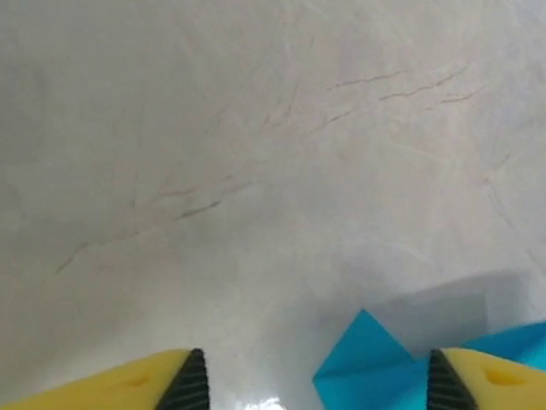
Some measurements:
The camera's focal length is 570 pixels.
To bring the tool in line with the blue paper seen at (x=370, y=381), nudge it right.
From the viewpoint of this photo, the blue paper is 5 inches away.
